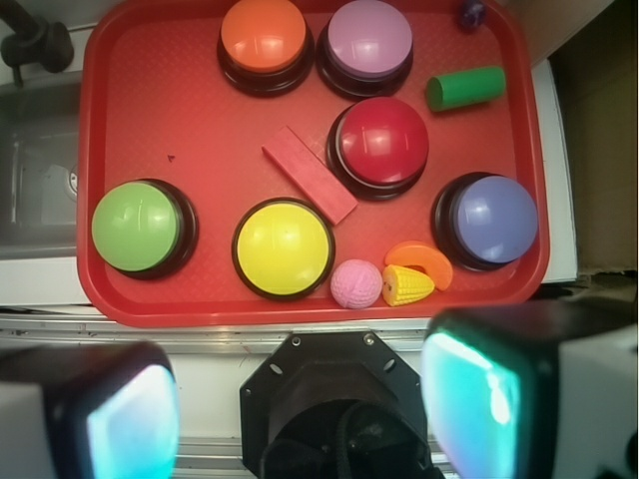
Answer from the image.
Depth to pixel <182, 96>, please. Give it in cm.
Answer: 29.6 cm.
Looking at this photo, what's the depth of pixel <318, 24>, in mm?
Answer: 300 mm.
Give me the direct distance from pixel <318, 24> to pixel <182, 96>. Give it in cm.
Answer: 14.4 cm.
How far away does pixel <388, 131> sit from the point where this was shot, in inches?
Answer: 10.2 in.
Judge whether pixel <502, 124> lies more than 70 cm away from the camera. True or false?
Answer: False.
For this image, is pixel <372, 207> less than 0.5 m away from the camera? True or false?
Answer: True.
